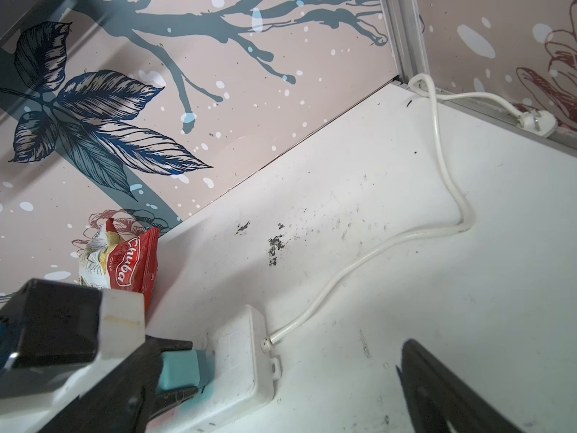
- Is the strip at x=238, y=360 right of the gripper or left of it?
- left
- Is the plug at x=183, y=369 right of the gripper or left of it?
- left
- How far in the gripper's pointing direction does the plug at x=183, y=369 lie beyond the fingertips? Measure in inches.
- 2.2 in
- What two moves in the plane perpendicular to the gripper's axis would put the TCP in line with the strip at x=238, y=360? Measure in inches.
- 1.4 in to the left, 4.6 in down
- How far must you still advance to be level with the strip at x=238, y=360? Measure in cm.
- 7.4 cm
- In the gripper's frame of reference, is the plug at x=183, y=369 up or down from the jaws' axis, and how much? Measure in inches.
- 3.9 in down
